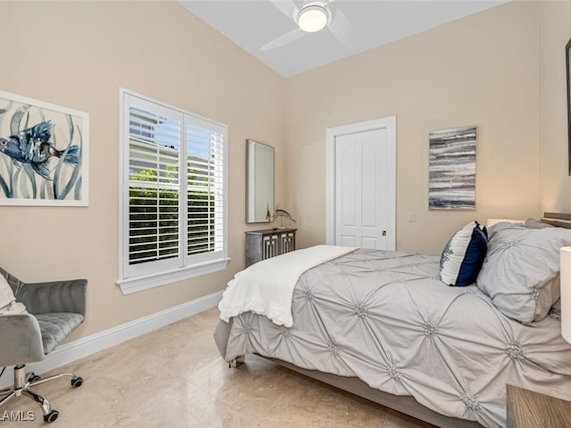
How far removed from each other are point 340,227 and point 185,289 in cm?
222

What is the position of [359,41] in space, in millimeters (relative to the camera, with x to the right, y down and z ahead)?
(950, -2210, 3453)

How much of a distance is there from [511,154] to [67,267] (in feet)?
14.0

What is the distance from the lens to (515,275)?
3.87ft

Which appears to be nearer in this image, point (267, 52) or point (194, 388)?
point (194, 388)

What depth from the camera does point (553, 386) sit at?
1081 millimetres

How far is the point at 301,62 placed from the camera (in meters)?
3.99

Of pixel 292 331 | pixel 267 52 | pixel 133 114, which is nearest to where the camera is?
pixel 292 331

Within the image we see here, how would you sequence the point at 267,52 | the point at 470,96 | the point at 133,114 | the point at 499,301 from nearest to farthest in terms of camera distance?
1. the point at 499,301
2. the point at 133,114
3. the point at 470,96
4. the point at 267,52

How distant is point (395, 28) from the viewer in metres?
3.22

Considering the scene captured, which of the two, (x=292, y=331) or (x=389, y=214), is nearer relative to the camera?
(x=292, y=331)

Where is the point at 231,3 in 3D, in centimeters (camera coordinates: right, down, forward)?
(-56, -222, 285)

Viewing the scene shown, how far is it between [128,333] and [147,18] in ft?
9.68

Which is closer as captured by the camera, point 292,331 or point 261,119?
point 292,331

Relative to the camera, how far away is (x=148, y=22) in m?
2.61

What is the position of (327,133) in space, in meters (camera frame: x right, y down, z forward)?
(0.63, -1.21, 4.03)

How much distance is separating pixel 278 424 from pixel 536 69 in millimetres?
3862

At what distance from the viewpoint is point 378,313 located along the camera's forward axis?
1.43 meters

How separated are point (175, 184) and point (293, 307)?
1881 mm

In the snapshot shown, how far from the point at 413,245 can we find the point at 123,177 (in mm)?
3266

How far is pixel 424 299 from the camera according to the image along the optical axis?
1369 millimetres

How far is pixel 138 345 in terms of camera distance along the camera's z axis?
7.72 feet

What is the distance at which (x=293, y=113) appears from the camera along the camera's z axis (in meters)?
4.38
